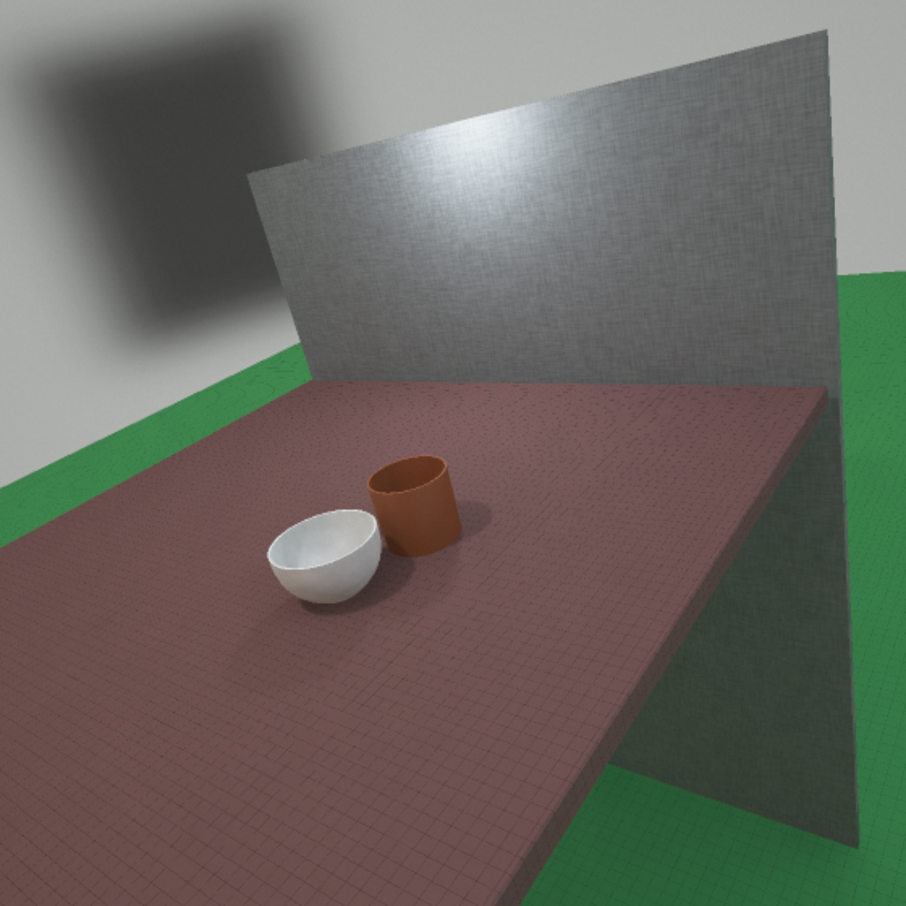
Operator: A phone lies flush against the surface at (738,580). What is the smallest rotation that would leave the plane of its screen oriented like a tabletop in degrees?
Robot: 90 degrees
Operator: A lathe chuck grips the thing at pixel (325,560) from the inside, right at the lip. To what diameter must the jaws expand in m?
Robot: 0.121 m
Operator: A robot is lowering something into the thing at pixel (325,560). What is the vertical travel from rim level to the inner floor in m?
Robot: 0.063 m
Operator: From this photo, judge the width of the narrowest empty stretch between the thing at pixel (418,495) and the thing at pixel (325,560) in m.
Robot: 0.017 m
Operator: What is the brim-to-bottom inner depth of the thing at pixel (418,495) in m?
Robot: 0.085 m
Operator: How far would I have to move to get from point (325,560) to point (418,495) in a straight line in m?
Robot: 0.145 m
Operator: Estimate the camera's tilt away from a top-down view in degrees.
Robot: 67 degrees
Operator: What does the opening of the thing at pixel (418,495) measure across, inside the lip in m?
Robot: 0.095 m
